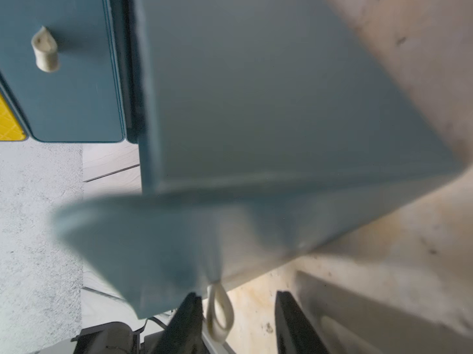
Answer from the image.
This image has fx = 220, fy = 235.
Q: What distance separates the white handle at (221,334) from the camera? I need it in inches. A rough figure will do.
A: Approx. 4in.
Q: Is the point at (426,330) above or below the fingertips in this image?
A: Below.
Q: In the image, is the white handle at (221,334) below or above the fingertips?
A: Below.
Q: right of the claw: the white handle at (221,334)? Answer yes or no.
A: No.
